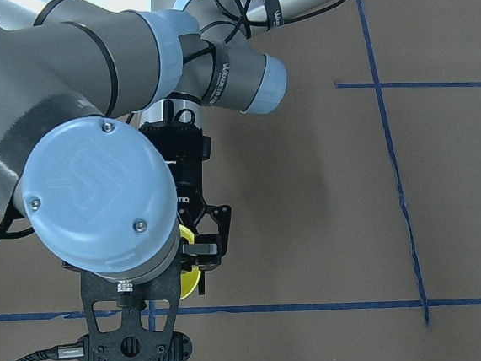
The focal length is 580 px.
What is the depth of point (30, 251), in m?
0.862
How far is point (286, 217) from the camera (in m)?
0.911
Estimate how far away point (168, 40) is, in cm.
45.8
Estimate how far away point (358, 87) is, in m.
1.017
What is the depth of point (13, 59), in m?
0.329
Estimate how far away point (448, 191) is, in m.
0.936
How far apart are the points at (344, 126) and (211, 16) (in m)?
0.324
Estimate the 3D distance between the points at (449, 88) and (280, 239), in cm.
43.4
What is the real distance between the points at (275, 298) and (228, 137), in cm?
28.7
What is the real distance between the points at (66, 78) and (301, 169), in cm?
63.7
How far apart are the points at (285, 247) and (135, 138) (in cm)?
62.0
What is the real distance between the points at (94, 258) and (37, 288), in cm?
57.4
